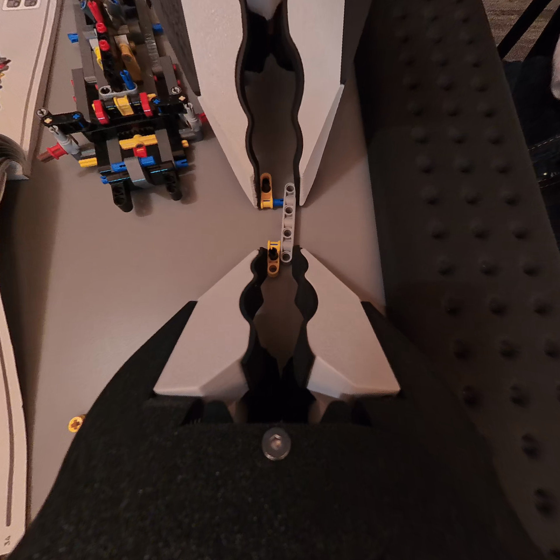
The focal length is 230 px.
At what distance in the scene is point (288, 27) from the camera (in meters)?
0.103

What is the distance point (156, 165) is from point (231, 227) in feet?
0.195

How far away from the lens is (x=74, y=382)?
13.4 centimetres

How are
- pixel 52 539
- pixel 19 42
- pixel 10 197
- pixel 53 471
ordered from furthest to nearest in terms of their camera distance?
pixel 19 42
pixel 10 197
pixel 53 471
pixel 52 539

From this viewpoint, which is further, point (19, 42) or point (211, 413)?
point (19, 42)

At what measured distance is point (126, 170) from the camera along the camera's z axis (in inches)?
5.68

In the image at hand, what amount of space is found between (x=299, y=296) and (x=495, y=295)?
0.107m

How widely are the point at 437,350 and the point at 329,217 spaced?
0.099m

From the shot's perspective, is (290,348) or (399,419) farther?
(290,348)

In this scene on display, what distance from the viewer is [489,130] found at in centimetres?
15.1

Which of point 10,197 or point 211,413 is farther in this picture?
point 10,197

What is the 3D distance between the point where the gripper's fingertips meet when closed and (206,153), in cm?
9.6

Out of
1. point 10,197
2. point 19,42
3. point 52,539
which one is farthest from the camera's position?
point 19,42

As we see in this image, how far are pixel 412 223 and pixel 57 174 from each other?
0.785ft

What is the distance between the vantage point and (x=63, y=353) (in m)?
0.138

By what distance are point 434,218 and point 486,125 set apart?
79mm

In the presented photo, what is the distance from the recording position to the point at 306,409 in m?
0.130

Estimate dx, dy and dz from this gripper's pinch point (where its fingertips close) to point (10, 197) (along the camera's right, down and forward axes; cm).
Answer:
(-18.5, -4.3, 0.9)

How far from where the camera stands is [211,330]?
0.270ft

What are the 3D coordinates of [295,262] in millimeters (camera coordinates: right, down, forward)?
(9, -9, 128)

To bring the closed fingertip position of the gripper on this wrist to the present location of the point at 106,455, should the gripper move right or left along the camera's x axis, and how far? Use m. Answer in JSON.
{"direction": "left", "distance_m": 0.038}

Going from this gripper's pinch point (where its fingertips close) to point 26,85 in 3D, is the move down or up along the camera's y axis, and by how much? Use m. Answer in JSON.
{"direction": "up", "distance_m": 0.134}

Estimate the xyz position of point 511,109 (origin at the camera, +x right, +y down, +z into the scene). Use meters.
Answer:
(0.152, -0.112, 0.155)

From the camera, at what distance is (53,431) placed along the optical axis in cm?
12.8

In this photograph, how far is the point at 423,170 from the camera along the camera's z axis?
0.473 feet

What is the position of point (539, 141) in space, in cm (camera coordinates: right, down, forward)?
(24.0, -12.9, 21.7)

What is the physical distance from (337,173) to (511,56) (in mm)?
1550
